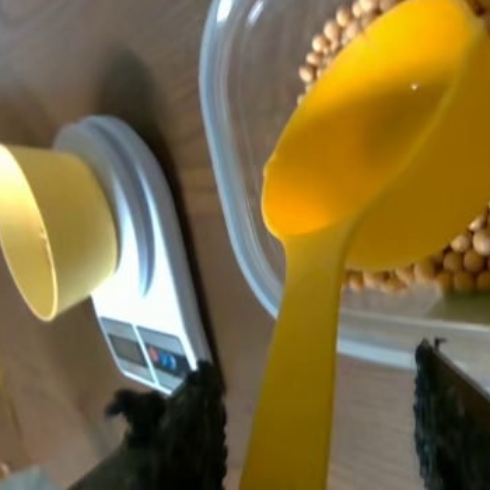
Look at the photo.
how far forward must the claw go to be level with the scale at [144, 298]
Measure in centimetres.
~20.5 centimetres.
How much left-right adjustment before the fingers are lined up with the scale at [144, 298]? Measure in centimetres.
Left 11.5 centimetres.
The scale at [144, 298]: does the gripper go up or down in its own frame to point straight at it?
Down.
